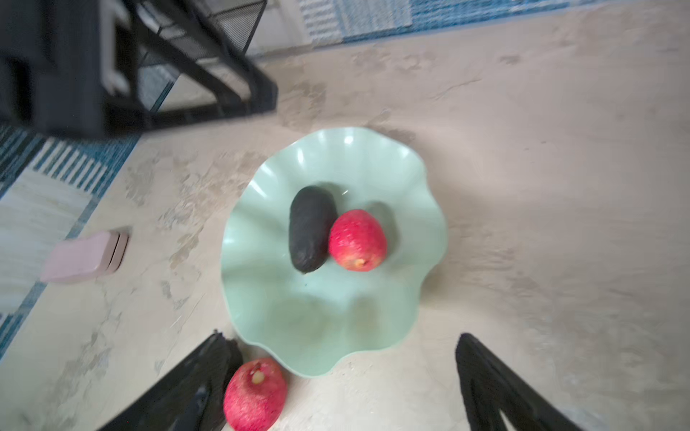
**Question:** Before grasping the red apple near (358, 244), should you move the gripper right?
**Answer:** Yes

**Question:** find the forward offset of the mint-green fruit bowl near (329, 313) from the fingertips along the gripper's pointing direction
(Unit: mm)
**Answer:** 119 mm

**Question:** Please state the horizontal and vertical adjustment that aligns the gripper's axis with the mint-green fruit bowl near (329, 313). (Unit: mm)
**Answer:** Left: 10 mm / down: 113 mm

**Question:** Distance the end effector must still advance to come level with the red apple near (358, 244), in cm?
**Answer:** 12.4 cm

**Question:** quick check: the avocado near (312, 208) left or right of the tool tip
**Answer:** Left

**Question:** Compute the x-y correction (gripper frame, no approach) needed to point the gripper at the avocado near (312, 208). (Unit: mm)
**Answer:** Left: 27 mm / down: 25 mm

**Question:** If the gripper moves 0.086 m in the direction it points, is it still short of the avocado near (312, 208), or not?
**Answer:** Yes

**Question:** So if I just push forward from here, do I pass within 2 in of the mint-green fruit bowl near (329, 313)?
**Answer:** No

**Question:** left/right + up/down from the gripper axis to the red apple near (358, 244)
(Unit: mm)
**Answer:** Right: 18 mm / down: 37 mm

